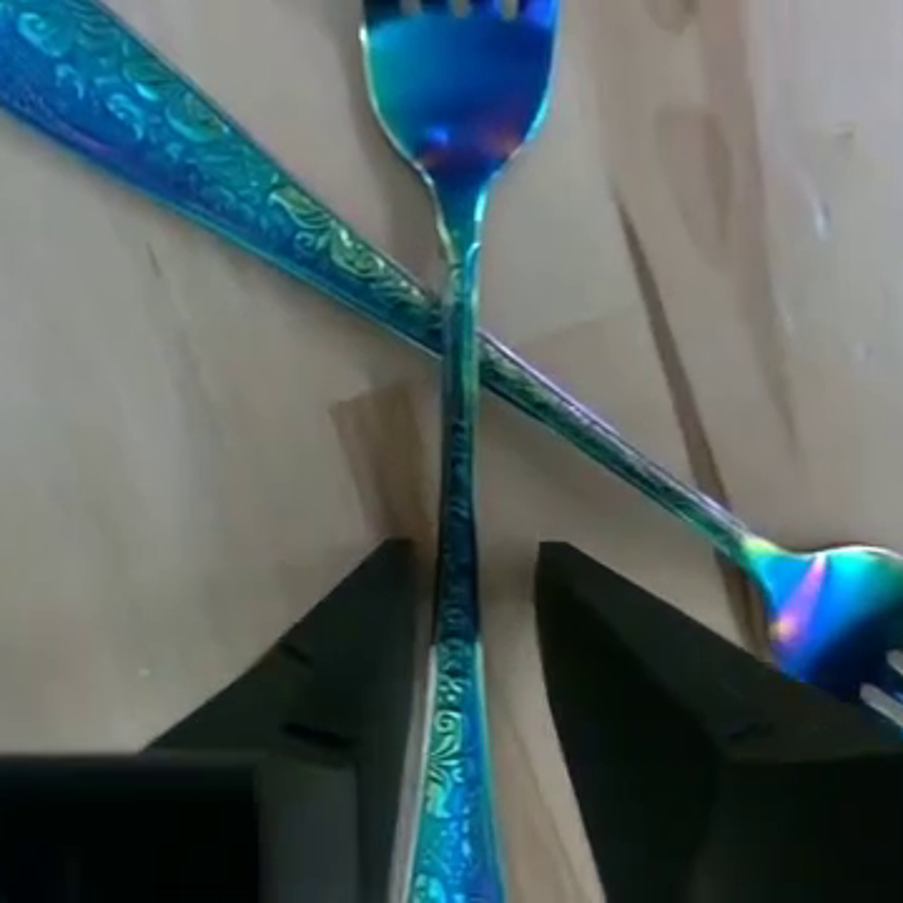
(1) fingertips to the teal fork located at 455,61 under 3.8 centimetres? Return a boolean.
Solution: false
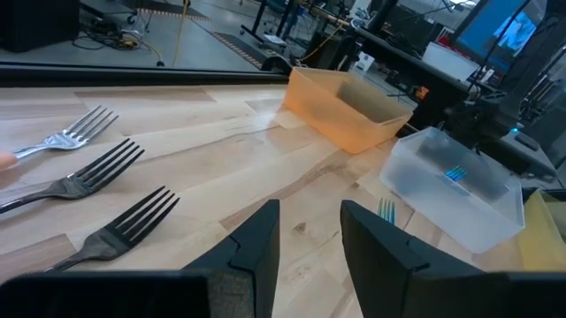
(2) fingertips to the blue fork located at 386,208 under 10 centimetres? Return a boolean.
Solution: false
